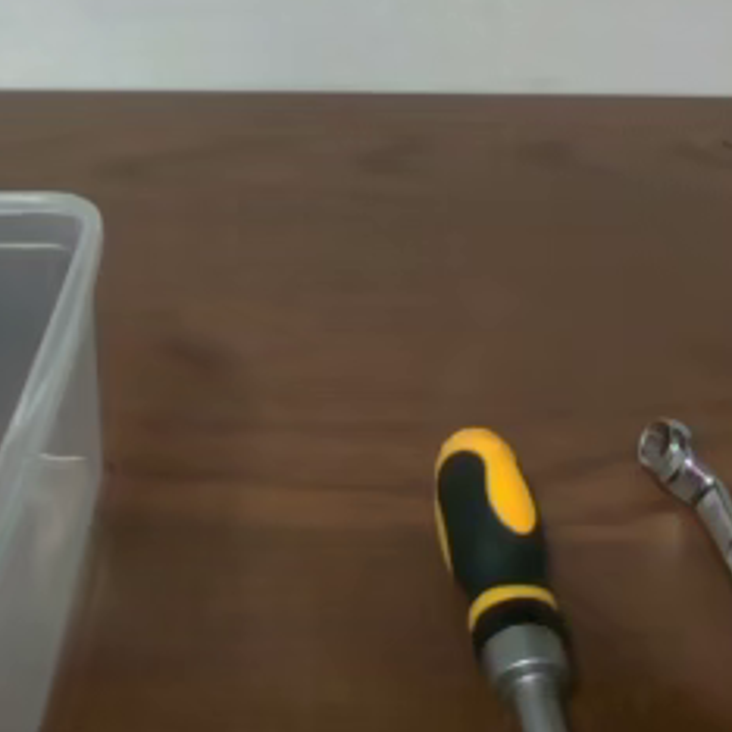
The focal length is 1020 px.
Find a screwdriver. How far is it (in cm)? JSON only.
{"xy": [486, 508], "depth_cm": 28.8}
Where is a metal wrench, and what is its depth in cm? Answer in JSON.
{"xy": [667, 455], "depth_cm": 33.9}
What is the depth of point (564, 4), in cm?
58.2
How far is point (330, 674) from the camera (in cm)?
27.7
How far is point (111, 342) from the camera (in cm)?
40.5
